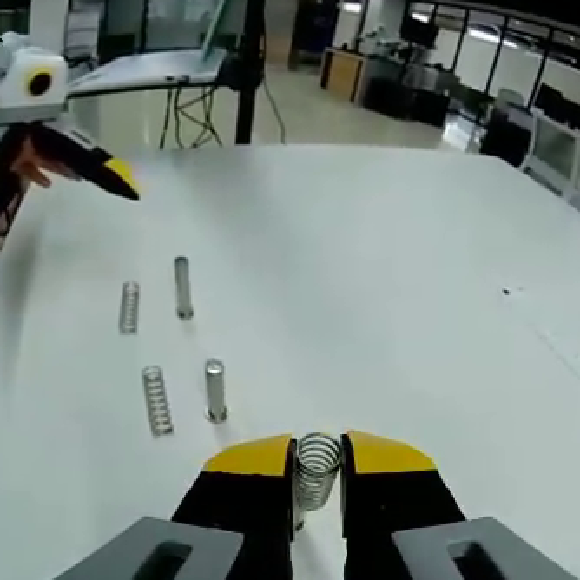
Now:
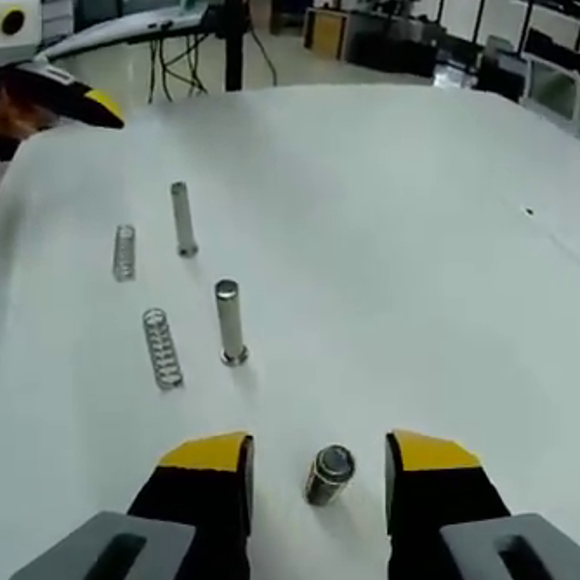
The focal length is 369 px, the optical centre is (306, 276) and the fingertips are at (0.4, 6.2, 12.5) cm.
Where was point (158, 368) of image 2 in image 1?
[153, 417]
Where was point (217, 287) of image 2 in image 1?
[207, 364]
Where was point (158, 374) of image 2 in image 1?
[153, 422]
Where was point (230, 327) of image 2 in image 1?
[214, 394]
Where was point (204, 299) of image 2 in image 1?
[196, 360]
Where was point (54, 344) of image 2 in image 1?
[63, 386]
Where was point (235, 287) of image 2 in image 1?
[221, 366]
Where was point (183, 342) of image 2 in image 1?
[174, 398]
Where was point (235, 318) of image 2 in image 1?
[219, 389]
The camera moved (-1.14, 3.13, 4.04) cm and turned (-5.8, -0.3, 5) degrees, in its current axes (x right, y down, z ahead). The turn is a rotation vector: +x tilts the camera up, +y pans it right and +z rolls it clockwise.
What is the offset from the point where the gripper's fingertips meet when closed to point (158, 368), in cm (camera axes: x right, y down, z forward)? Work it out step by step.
Match in image 1: (153, 417)
Lens distortion: too large to triangulate
Estimated depth: about 20.1 cm
Right of the camera: about -8.8 cm
Down from the camera: about 5.5 cm
Offset = (right, down, depth) - fingertips = (-8.8, 5.5, 20.1) - (0.4, 6.2, 12.5) = (-9.2, -0.7, 7.6) cm
Is that point where the fingertips would close? no
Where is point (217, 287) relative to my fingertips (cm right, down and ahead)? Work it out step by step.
Match in image 1: (207, 364)
Lens distortion: too large to triangulate
Estimated depth: about 17.6 cm
Right of the camera = (x - centre x) * depth / focal length = (217 - 306) * 17.6 / 369 = -4.2 cm
Down from the camera = (y - centre y) * depth / focal length = (287 - 276) * 17.6 / 369 = 0.5 cm
Offset = (right, down, depth) - fingertips = (-4.2, 0.5, 17.6) - (0.4, 6.2, 12.5) = (-4.6, -5.7, 5.1) cm
Is that point where the fingertips would close? no
